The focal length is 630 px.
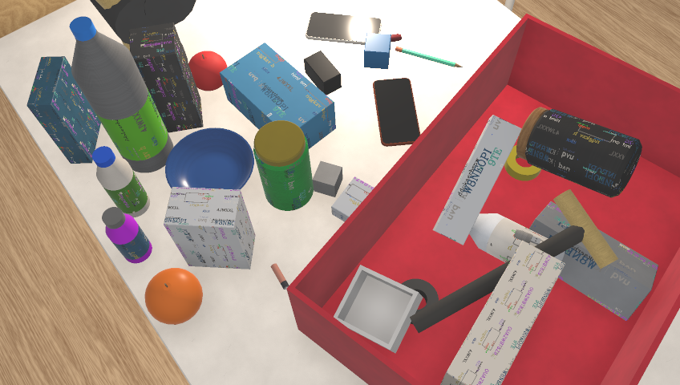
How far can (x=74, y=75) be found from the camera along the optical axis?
89.3 cm

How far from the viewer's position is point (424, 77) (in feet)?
3.859

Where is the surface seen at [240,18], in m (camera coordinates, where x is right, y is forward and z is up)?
(-0.201, 1.267, 0.353)

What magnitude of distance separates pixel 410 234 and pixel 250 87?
37.1 cm

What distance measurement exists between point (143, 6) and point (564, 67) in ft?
2.303

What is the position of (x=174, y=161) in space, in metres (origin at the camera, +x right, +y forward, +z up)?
(-0.284, 1.071, 0.053)

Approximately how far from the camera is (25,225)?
1900 millimetres

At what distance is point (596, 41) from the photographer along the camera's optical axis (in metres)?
2.197

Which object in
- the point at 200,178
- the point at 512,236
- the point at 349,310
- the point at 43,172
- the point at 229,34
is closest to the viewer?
the point at 512,236

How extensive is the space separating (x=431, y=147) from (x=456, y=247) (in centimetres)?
16.6

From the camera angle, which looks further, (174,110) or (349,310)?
(174,110)

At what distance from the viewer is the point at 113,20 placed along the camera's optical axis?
101.6cm

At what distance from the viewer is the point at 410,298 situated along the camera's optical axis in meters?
0.920

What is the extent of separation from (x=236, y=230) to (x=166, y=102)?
12.20 inches

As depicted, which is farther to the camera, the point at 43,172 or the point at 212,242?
the point at 43,172

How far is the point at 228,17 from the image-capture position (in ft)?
4.163

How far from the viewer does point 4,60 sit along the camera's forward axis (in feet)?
4.032

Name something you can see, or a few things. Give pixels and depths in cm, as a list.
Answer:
- bottle (120, 182): 95.6 cm
- jar (579, 151): 84.8 cm
- box (608, 281): 87.4 cm
